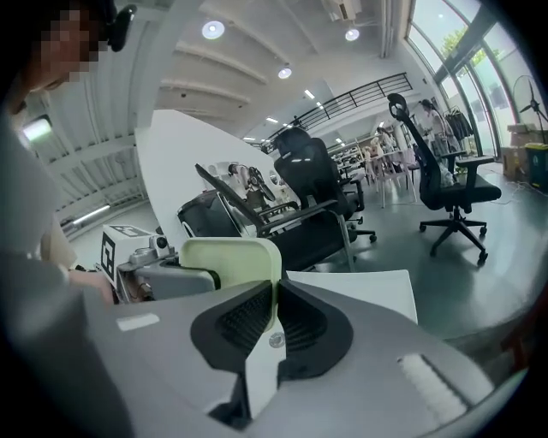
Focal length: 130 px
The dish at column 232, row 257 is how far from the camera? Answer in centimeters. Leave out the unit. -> 12.6
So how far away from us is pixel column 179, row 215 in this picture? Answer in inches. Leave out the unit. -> 54.2
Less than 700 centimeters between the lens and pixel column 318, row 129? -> yep
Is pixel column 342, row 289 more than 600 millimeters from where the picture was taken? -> nope
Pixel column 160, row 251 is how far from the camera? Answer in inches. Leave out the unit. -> 5.9
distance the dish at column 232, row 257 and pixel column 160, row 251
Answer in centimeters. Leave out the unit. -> 13.0
